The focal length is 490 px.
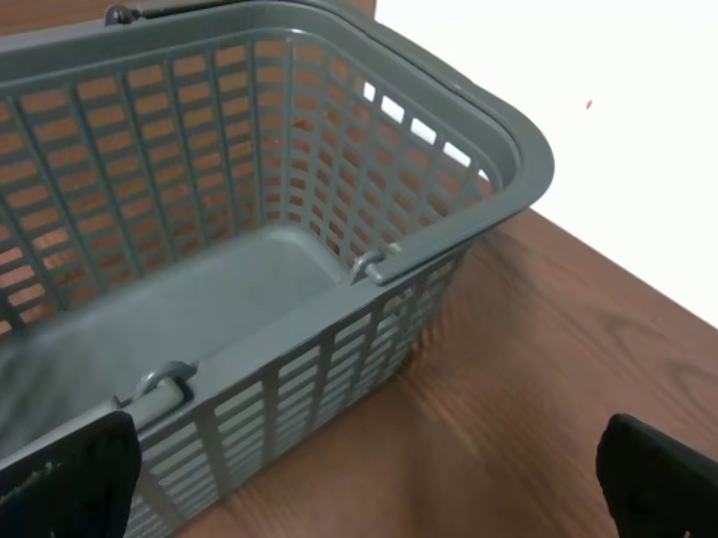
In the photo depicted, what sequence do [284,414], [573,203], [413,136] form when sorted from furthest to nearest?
[573,203] > [413,136] > [284,414]

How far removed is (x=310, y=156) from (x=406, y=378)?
24.4cm

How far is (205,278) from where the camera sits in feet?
1.71

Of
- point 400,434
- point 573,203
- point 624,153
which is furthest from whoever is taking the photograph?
point 573,203

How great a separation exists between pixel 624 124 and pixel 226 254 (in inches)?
18.63

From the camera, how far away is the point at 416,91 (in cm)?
36.3

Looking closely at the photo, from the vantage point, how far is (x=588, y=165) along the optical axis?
0.60 metres

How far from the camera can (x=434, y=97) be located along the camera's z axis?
35.3 centimetres

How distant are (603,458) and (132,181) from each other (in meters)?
0.43

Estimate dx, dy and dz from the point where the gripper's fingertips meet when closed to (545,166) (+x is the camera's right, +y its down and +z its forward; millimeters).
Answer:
(111, -95, 193)

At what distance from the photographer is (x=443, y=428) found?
0.46m

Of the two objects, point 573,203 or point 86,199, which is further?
point 573,203

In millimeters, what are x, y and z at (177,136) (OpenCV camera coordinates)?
(-160, -116, 428)

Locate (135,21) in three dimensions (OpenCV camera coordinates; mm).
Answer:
(-163, -180, 353)

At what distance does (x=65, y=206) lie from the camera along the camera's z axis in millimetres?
399

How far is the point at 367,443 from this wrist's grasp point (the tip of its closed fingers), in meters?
0.37

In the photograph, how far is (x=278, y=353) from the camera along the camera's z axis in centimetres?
20.2

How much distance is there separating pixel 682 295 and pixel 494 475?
0.36m

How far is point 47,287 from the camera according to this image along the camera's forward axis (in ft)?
1.41

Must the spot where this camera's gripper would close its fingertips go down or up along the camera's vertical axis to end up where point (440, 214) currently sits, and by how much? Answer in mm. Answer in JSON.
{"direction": "up", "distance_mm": 77}

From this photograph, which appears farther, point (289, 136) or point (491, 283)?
point (491, 283)

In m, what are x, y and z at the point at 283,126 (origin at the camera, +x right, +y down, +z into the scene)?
(-0.074, -0.141, 0.480)

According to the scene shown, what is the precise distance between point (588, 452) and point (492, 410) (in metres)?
0.10

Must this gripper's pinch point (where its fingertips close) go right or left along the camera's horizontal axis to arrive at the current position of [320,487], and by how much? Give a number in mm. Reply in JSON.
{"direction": "left", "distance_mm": 33}

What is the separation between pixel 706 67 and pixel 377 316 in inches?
17.27

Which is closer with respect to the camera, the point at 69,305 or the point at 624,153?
the point at 69,305

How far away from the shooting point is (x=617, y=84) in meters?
0.53
